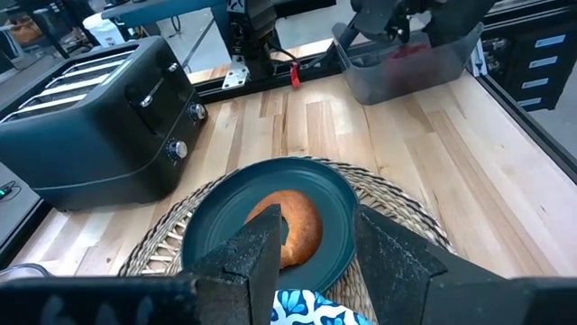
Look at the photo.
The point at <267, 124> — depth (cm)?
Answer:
I'd estimate 51.5 centimetres.
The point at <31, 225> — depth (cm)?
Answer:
I'd estimate 46.0 centimetres.
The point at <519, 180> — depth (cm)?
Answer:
I'd estimate 31.2 centimetres.
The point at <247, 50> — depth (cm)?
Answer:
I'd estimate 55.0 centimetres.
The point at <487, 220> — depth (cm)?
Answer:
I'd estimate 29.0 centimetres.
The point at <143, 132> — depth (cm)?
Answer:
I'd estimate 39.7 centimetres.
